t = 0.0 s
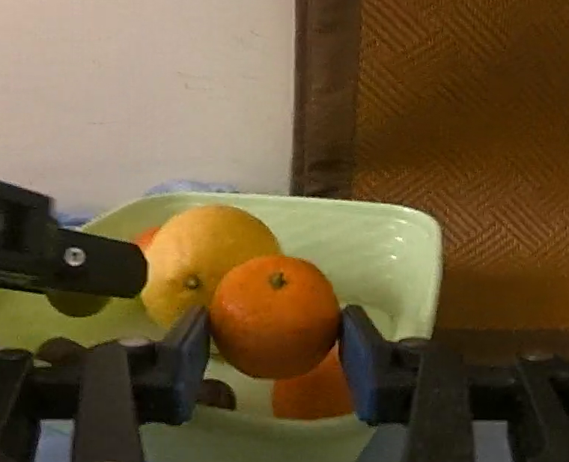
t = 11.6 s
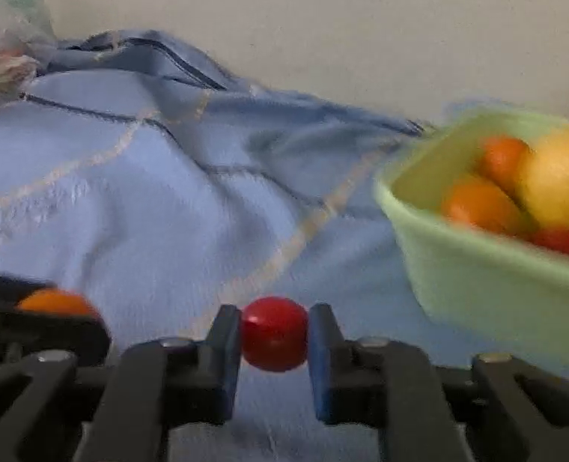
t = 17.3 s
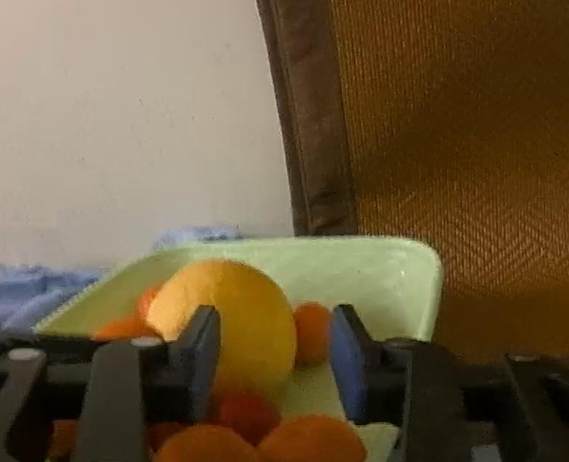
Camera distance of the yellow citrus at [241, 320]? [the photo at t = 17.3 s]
21.5 cm

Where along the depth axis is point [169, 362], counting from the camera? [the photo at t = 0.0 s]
10.2 cm

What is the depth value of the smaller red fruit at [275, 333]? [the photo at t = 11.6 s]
13.5 cm

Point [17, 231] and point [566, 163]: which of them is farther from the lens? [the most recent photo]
Point [17, 231]

